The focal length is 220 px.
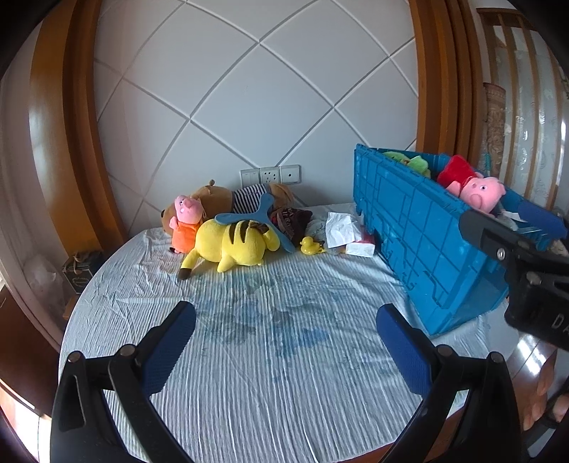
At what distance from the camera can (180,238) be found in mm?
677

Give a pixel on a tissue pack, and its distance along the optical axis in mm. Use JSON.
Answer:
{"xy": [343, 232], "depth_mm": 638}

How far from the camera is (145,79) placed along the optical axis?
1.907ft

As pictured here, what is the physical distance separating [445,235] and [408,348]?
0.31 m

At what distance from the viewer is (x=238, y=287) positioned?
0.57 m

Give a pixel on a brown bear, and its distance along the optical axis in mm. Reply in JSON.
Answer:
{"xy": [228, 199], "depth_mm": 788}

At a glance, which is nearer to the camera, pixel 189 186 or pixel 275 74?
pixel 275 74

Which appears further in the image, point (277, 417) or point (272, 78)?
point (272, 78)

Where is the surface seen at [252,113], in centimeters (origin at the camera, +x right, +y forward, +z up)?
(-12.7, 77.2, 51.1)

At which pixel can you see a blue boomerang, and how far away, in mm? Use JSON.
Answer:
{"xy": [249, 217], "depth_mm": 675}

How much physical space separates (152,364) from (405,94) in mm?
1237

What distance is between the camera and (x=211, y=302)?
20.97 inches

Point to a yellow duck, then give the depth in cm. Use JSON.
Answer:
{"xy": [308, 246], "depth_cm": 66.7}

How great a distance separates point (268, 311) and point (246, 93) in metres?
0.79

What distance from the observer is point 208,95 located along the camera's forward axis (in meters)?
0.69

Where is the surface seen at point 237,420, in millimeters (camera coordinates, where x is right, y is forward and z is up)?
(-81, 282, -316)

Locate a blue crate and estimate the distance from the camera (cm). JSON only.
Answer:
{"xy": [423, 235], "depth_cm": 35.7}

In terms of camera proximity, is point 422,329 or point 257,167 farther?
point 257,167

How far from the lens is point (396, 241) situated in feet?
1.54

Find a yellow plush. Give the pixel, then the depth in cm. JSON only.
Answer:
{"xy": [231, 244], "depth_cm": 59.1}

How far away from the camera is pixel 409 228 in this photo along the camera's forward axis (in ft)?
1.33

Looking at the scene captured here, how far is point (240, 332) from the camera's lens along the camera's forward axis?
455mm

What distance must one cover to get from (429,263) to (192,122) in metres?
0.92
